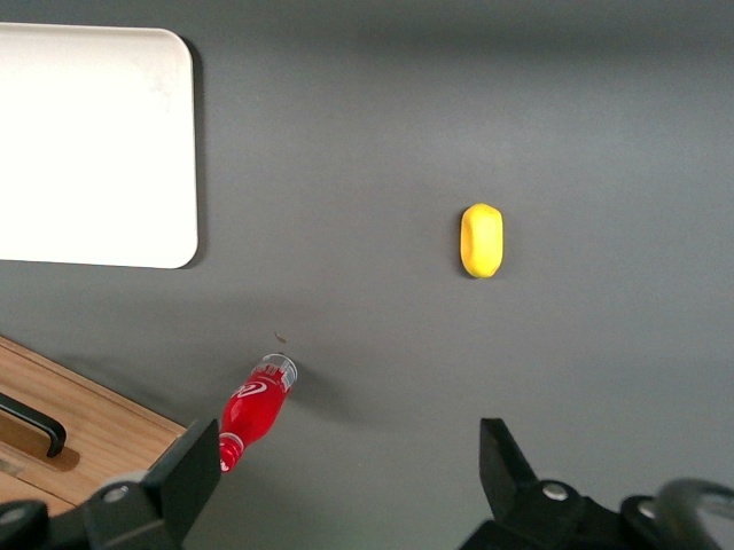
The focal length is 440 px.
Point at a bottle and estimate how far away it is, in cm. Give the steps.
Pixel: (254, 407)
Edges: (230, 401), (272, 423)
Size in the image = √((272 - 230)² + (423 - 401)²) = 47 px
True size ≈ 4.9 cm
Distance = focal length · true size / size in the image = 440 · 4.9 / 47 = 45.9 cm
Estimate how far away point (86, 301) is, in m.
0.552
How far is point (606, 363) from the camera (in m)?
0.544
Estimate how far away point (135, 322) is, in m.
0.555
